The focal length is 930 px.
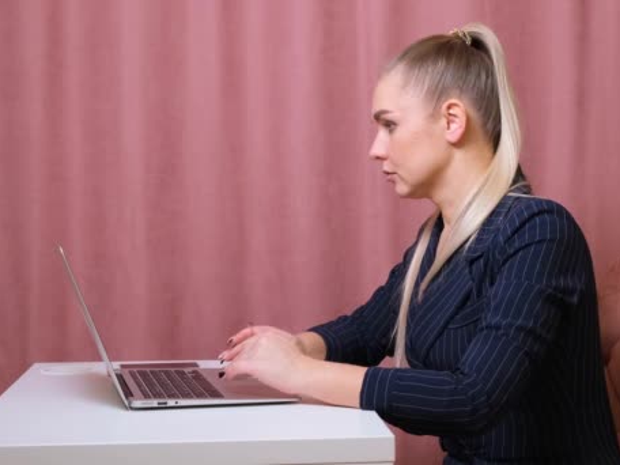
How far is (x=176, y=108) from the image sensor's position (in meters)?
2.12

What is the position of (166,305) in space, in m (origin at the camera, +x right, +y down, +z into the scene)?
(-0.33, 0.17, 2.14)

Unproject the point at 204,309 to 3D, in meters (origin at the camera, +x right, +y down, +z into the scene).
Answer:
(-0.24, 0.17, 2.14)

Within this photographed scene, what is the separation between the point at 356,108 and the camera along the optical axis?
212cm

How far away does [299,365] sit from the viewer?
1214mm

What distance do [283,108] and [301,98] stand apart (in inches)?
1.8

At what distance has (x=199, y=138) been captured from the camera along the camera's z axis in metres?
2.12

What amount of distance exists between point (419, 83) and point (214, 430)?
2.16ft

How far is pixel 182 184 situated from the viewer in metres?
2.13

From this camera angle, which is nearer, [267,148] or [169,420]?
[169,420]

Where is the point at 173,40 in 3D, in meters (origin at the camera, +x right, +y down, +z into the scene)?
(-0.31, -0.43, 2.12)

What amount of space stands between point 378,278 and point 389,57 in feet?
1.65

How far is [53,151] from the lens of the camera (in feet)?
6.95

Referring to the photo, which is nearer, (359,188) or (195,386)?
(195,386)

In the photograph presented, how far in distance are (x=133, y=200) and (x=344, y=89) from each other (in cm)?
54

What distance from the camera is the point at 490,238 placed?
1.34 m

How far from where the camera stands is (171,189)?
2.13 meters

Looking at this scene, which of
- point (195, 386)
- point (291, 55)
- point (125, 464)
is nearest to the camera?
point (125, 464)

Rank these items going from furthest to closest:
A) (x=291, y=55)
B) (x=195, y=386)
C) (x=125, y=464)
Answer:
(x=291, y=55), (x=195, y=386), (x=125, y=464)

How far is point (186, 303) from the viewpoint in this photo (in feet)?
7.02

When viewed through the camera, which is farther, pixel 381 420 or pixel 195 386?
pixel 195 386

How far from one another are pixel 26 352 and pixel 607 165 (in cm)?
140

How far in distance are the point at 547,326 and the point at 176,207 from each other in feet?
3.68
